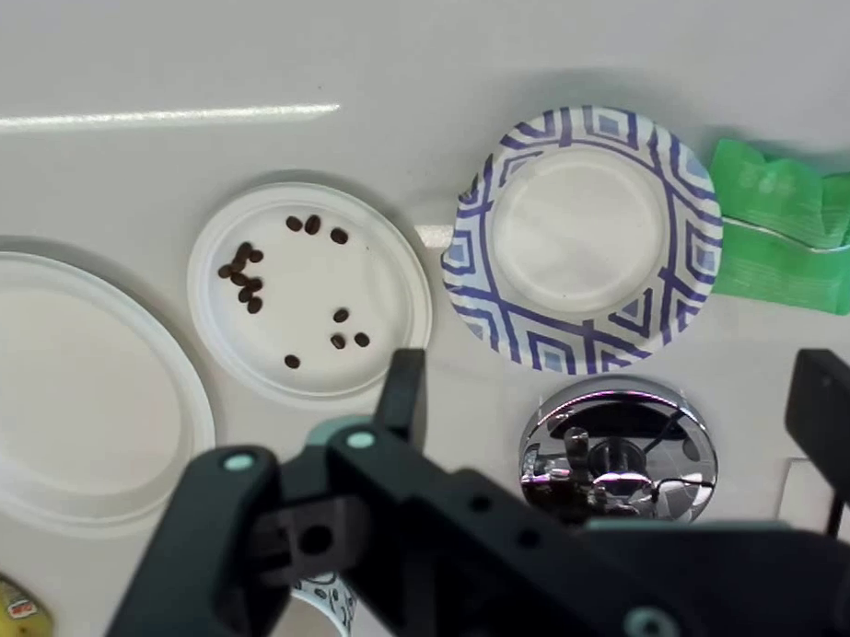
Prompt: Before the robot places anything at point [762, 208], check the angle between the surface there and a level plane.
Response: 20 deg

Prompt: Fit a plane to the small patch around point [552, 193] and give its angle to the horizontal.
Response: 3 deg

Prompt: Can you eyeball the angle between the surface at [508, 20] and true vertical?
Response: 90 deg

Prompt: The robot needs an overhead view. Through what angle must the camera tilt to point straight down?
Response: 26 deg

